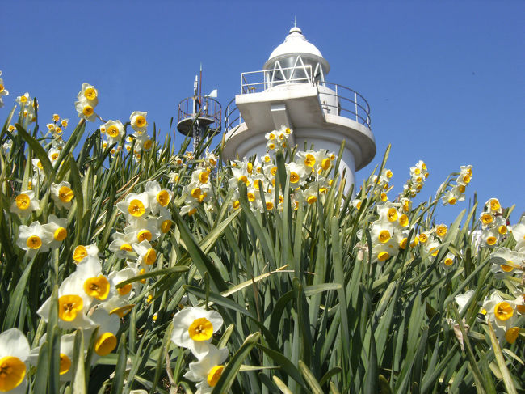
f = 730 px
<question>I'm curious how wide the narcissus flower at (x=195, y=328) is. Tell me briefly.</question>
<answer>The narcissus flower at (x=195, y=328) is roughly 36 millimetres across.</answer>
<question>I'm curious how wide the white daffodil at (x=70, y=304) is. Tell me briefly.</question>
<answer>The white daffodil at (x=70, y=304) is roughly 35 millimetres across.</answer>
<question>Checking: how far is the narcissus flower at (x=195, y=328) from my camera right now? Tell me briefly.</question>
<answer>The narcissus flower at (x=195, y=328) appears at a camera distance of 489 millimetres.</answer>
